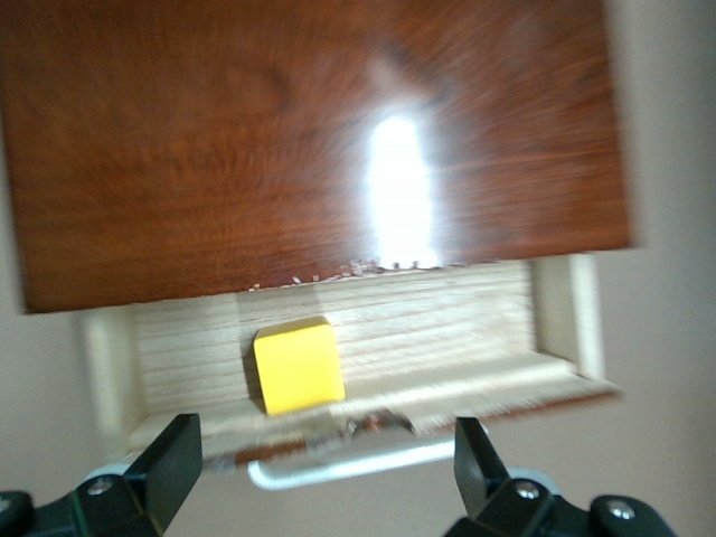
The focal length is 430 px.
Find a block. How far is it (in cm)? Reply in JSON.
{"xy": [298, 364], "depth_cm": 29.1}
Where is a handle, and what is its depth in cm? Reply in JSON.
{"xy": [347, 464], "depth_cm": 29.3}
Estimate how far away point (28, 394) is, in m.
0.35
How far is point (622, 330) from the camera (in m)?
0.46
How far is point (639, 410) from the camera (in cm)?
48.9
